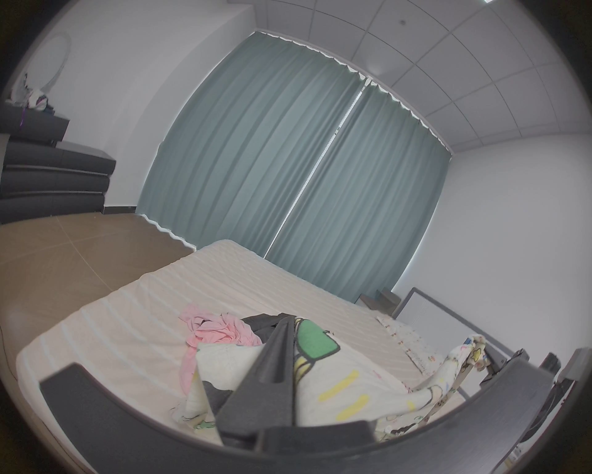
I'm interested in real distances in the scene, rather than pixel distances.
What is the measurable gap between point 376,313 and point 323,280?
2.174ft

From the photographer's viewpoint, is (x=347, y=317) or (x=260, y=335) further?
(x=347, y=317)

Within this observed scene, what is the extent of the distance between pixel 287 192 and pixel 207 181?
0.827 m

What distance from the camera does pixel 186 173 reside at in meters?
1.426

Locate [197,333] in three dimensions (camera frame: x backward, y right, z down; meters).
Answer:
(-0.346, -0.261, 0.257)

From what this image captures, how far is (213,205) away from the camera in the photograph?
58.98 inches

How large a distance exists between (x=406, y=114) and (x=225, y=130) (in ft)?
7.268

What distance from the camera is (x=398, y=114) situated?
1473 mm

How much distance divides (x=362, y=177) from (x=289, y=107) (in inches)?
42.37

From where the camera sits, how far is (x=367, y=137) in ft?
4.903

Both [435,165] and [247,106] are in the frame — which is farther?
[435,165]

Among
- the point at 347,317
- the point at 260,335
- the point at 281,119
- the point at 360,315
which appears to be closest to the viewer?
the point at 260,335

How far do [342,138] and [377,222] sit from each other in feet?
3.228

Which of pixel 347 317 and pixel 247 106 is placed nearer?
pixel 347 317

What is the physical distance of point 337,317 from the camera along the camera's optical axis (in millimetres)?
996

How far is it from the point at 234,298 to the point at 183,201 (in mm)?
1388

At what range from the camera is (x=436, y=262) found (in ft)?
4.559

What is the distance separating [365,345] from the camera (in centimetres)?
78.4

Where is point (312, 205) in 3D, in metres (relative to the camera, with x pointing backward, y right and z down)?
(-1.568, 0.177, -0.318)

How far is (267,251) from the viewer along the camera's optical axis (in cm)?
159.9

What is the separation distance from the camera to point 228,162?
144.4 centimetres

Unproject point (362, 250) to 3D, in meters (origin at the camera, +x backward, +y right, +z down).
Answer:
(-1.689, 0.743, 0.148)

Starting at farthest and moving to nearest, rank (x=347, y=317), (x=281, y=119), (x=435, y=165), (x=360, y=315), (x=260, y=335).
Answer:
(x=435, y=165)
(x=281, y=119)
(x=360, y=315)
(x=347, y=317)
(x=260, y=335)
